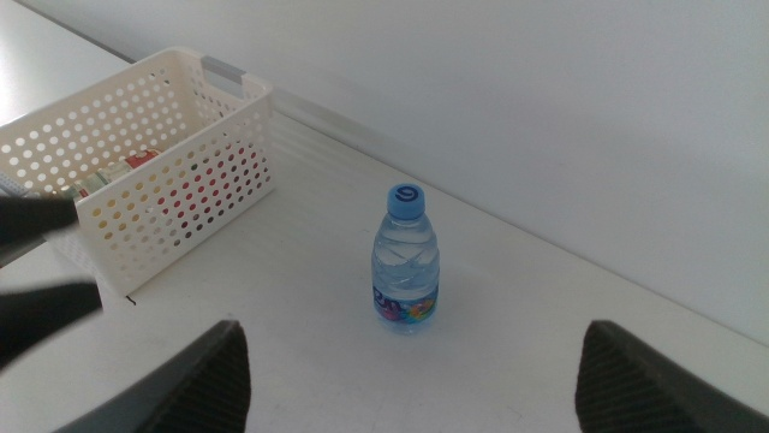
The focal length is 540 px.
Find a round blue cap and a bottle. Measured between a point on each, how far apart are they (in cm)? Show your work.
Round blue cap: pixel (406, 194), depth ≈ 45.1 cm
Bottle: pixel (404, 254), depth ≈ 47.1 cm
Difference across the image ≈ 5.1 cm
Depth difference = 47.1 − 45.1 = 2.0 cm
Distance = √(difference across the image² + depth difference²) = √(5.1² + 2.0²) = 5.5 cm
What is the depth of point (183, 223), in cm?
59.6
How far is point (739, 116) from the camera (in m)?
0.44
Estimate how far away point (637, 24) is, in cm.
45.0
